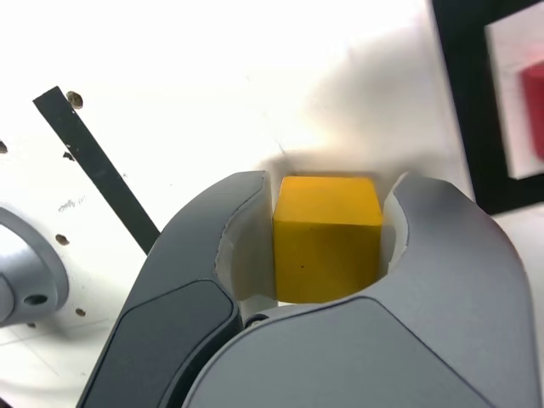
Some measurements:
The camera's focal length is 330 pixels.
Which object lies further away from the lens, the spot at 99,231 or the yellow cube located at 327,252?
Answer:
spot at 99,231
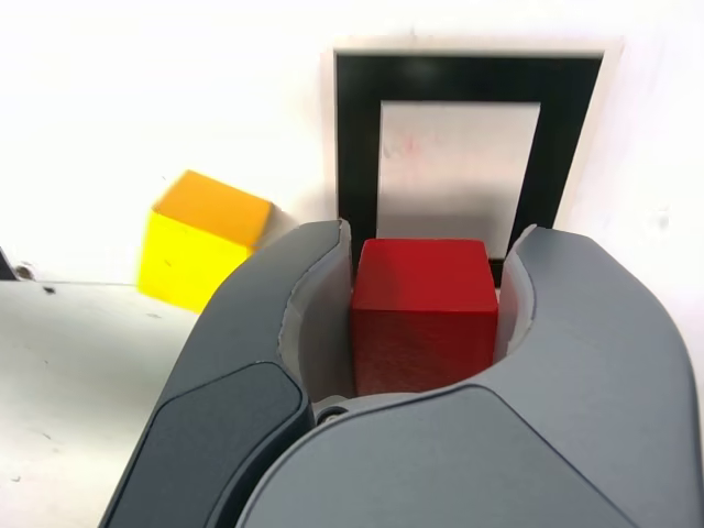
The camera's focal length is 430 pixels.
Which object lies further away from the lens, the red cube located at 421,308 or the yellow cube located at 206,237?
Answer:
yellow cube
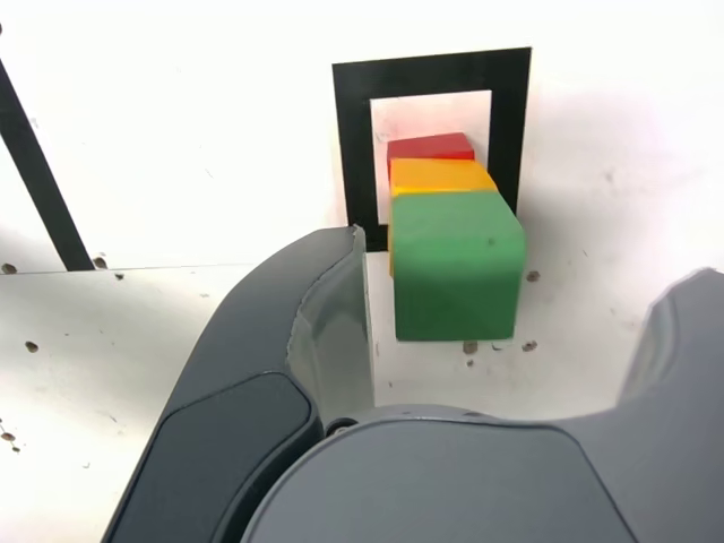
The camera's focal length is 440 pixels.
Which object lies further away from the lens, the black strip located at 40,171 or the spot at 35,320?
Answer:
spot at 35,320
